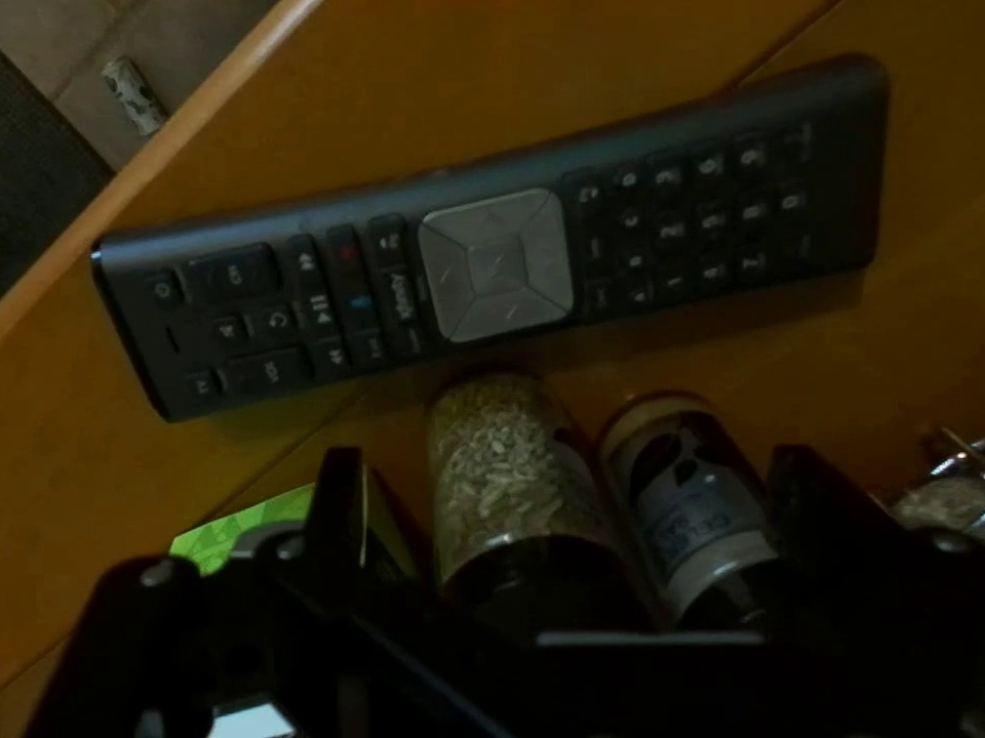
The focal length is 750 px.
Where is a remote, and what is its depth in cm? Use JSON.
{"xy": [702, 201], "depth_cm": 17.4}
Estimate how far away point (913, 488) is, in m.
0.230
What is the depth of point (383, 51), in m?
0.181
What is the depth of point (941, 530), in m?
0.117
